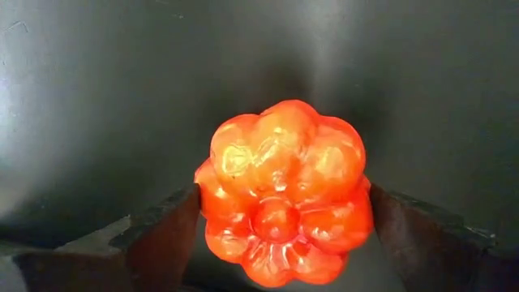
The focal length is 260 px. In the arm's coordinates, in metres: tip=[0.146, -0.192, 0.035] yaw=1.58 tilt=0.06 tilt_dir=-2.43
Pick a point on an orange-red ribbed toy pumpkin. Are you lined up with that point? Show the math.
Orange-red ribbed toy pumpkin: pixel (283, 195)
Where the gripper would land: (286, 194)
Gap right in the picture ≈ -0.002 m
Gap up in the picture ≈ 0.005 m
Picture right, in the arm's axes = (cos(yaw), sin(yaw)) = (cos(1.58), sin(1.58)) = (-0.009, 1.000)
Picture up, in the arm's axes = (-sin(yaw), cos(yaw)) = (-1.000, -0.009)
Move = gap right * picture right + gap up * picture up = -0.002 * (-0.009, 1.000) + 0.005 * (-1.000, -0.009) = (-0.005, -0.002) m
Goal = tip + move = (0.146, -0.192) + (-0.005, -0.002) = (0.141, -0.194) m
Distance to move = sqrt((-0.005)^2 + (-0.002)^2) = 0.005 m
Lined up (within 0.02 m)? 0.005 < 0.02, so yes
